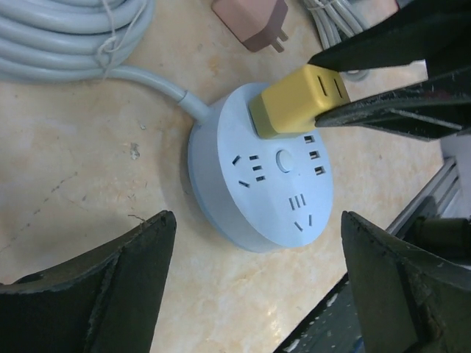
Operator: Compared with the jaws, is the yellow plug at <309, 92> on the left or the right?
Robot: right
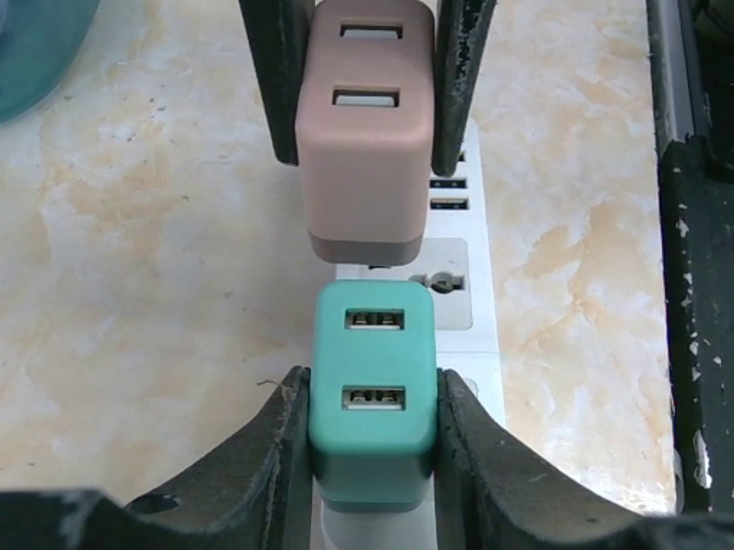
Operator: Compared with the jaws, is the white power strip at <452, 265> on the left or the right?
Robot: right
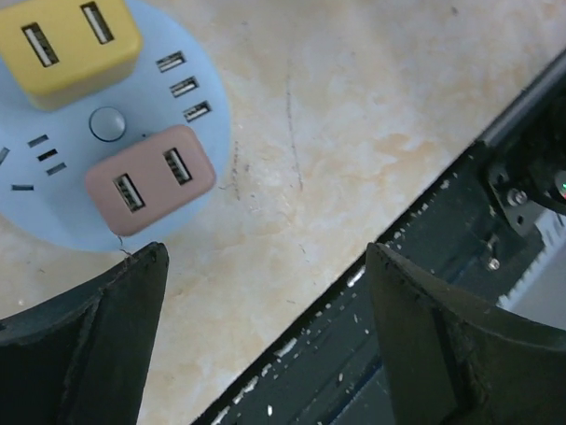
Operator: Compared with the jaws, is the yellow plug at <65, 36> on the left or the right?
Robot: left
